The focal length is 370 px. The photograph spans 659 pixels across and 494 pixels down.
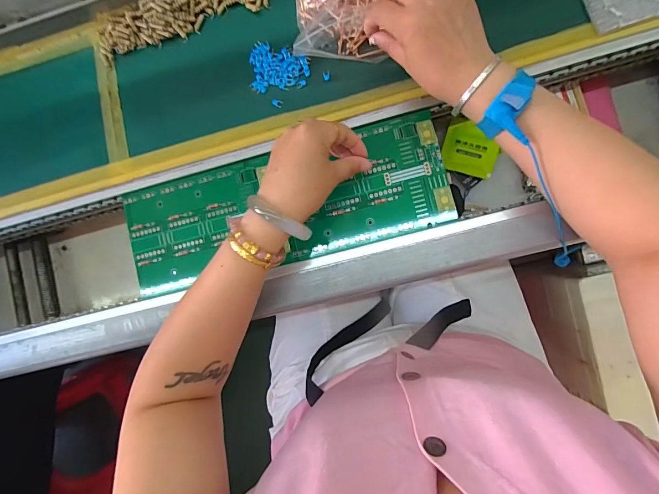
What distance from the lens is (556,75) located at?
1.241ft

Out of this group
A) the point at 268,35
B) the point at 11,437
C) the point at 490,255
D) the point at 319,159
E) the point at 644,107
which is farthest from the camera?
the point at 11,437

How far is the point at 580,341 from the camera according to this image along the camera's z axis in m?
0.588

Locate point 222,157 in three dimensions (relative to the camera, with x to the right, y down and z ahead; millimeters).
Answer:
(-119, -100, 407)

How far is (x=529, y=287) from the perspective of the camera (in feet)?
2.282

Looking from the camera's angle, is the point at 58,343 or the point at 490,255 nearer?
the point at 490,255

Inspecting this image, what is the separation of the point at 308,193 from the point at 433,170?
0.505ft

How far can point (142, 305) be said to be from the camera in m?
0.413

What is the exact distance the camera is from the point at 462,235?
0.368 metres

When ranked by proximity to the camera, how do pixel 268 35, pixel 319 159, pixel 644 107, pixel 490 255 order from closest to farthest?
pixel 319 159 → pixel 490 255 → pixel 268 35 → pixel 644 107

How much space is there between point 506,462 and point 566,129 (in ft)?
0.797

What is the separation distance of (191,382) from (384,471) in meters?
0.179

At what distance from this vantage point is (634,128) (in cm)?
48.0

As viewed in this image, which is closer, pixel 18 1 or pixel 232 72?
pixel 232 72

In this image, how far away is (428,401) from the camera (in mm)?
281

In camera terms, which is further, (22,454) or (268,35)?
(22,454)

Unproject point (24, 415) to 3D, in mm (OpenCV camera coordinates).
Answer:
(-663, 365, 796)

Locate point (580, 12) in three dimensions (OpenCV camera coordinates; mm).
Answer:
(250, -234, 365)

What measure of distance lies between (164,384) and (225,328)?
0.068m

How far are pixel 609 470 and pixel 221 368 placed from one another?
28.8 cm

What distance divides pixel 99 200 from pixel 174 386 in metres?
0.242

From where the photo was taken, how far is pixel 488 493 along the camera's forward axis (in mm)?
216

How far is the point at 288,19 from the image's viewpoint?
401 mm
